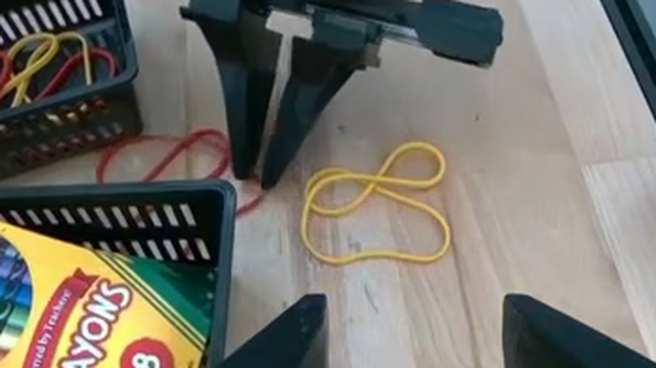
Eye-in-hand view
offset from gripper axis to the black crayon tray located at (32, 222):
left: 13.8 centimeters and down: 3.1 centimeters
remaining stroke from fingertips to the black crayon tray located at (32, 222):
12.6 centimeters
